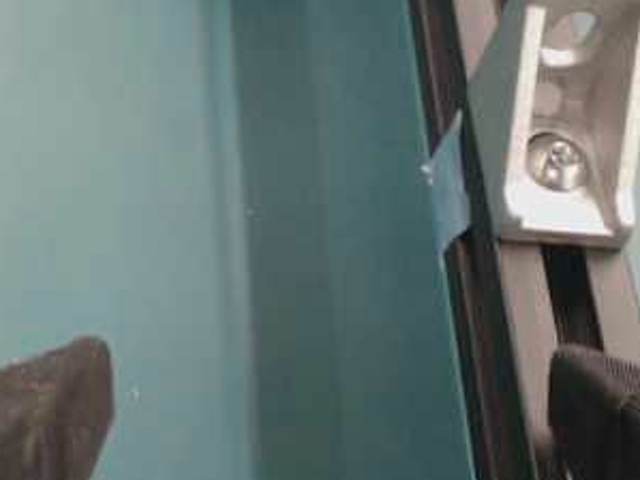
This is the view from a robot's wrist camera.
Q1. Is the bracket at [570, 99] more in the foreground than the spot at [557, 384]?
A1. No.

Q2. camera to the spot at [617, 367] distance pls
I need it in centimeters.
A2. 14.7 centimeters.

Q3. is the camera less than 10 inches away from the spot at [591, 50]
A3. Yes.

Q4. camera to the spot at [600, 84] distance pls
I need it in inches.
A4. 7.5 inches.

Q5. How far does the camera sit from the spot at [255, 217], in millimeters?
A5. 224 millimeters.

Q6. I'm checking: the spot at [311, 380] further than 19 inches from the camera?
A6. No.

